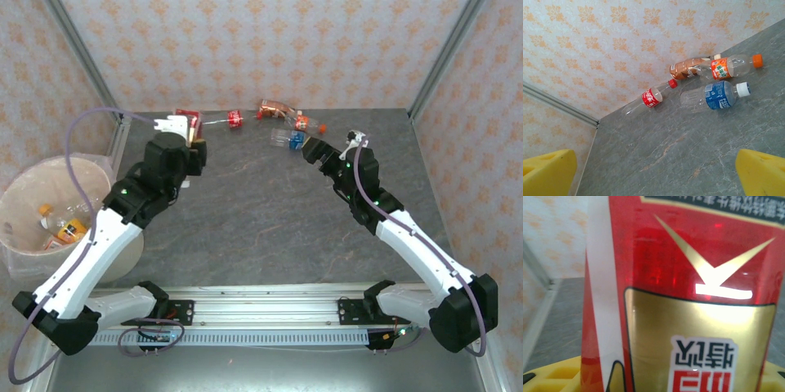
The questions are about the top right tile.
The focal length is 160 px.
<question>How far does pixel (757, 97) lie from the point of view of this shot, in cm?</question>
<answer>About 35.4 centimeters.</answer>
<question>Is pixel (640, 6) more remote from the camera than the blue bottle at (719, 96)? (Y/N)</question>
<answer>Y.</answer>
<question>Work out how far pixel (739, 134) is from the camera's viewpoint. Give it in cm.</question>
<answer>About 33.8 centimeters.</answer>
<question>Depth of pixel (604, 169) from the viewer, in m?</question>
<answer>About 0.602 meters.</answer>
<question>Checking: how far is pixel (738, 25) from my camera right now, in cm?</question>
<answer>About 44.4 centimeters.</answer>
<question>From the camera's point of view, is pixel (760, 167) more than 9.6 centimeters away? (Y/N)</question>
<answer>N.</answer>
